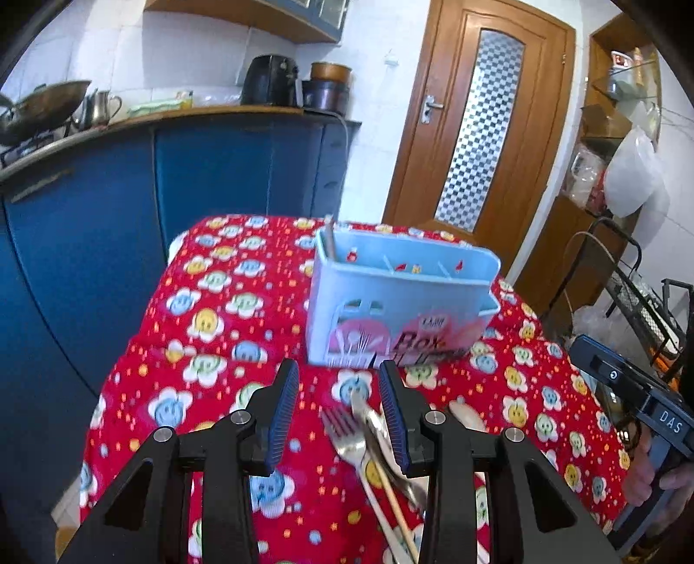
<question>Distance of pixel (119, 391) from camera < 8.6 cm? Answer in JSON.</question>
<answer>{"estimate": false}</answer>
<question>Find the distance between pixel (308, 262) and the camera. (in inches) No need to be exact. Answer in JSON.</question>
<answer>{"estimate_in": 15}</answer>
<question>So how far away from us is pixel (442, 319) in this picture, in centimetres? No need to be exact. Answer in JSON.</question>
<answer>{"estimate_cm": 22}</answer>
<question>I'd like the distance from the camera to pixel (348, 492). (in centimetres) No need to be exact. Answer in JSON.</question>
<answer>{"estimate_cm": 15}</answer>
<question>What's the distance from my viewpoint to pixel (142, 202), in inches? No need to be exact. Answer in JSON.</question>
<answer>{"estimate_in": 18}</answer>
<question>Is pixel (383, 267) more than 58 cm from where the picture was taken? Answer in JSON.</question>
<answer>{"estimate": false}</answer>
